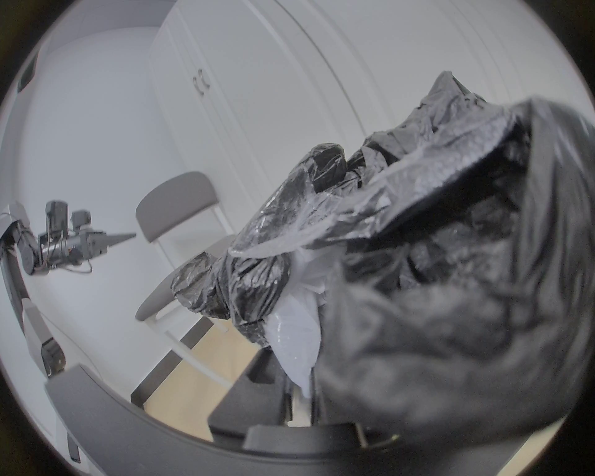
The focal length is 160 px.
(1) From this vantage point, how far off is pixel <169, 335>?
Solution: 34.5 cm
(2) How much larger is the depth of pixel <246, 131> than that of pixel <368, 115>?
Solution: 16.4 cm
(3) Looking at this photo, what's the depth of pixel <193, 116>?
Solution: 51.2 cm
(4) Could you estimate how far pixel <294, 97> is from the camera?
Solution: 34.0 cm
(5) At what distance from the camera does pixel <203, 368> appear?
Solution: 38.6 cm
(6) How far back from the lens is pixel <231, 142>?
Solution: 50.7 cm
